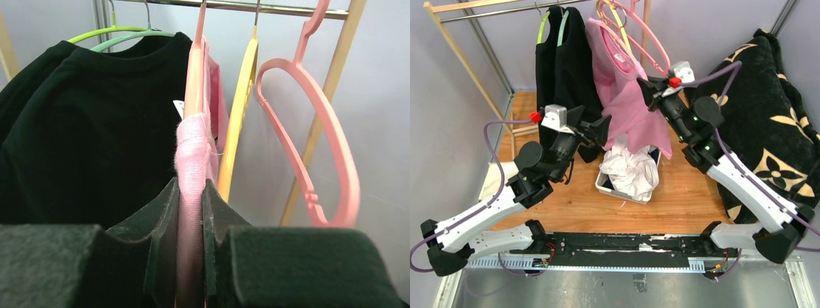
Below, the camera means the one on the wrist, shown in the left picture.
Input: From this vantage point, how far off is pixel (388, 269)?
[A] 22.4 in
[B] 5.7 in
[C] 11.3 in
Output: A
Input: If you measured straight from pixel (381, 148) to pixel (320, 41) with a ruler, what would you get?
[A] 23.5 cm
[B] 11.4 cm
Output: A
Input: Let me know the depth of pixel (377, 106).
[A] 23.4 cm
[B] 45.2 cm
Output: B
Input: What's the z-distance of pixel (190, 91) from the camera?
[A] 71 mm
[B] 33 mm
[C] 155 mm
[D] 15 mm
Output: C
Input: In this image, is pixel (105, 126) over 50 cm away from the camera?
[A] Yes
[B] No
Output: B
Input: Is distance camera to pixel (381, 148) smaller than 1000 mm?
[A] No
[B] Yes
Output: B
